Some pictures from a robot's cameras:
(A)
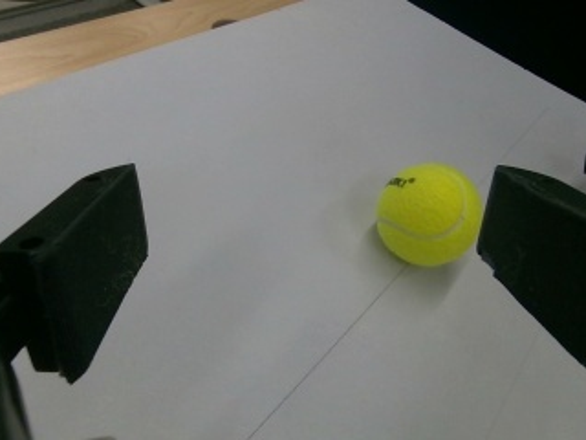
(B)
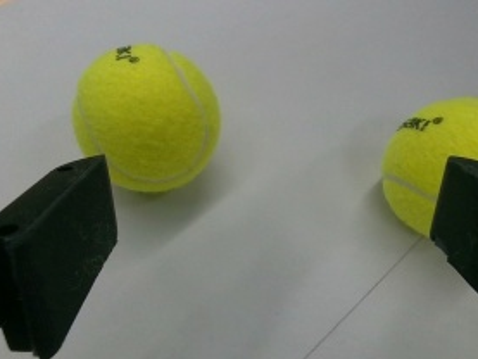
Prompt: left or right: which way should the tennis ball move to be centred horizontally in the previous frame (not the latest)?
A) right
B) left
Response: B)

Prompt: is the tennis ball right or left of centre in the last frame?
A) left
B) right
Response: A)

